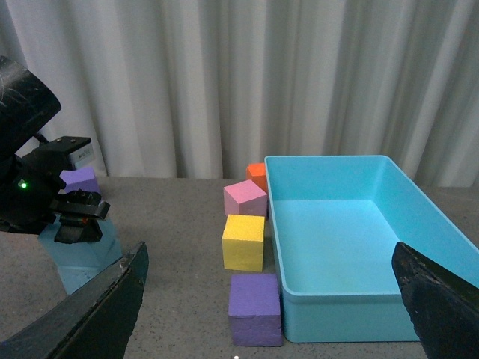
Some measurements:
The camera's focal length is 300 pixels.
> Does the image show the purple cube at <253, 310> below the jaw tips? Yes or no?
yes
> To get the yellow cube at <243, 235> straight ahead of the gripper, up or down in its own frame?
down
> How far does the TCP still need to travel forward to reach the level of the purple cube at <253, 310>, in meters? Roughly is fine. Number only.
0.14
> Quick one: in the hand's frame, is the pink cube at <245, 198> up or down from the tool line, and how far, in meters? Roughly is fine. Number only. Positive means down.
0.22
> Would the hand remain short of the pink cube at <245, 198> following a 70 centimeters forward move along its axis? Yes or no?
no
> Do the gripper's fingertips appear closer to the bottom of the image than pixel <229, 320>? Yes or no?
no
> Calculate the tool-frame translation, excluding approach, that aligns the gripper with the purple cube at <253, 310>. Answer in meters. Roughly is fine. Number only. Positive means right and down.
(0.01, 0.22)
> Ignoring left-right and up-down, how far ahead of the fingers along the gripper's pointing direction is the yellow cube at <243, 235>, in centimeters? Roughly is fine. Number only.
26
